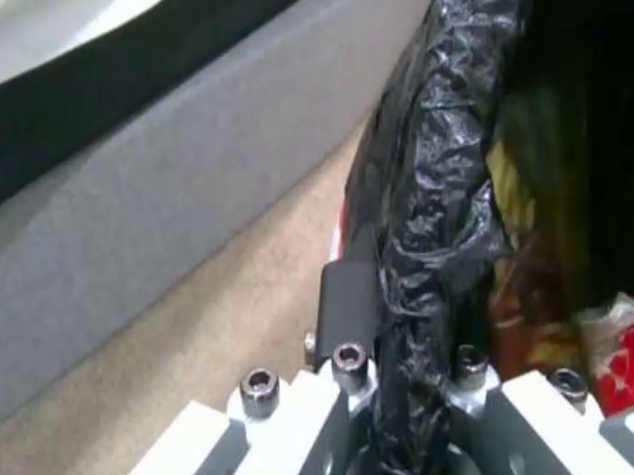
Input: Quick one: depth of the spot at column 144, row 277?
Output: 503 millimeters
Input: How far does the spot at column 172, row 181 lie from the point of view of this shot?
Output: 482 millimeters
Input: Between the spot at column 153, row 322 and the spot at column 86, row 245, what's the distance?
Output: 111 millimeters
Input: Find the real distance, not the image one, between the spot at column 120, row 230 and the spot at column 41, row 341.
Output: 107 millimeters
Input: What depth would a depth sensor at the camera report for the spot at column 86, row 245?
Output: 437 millimeters
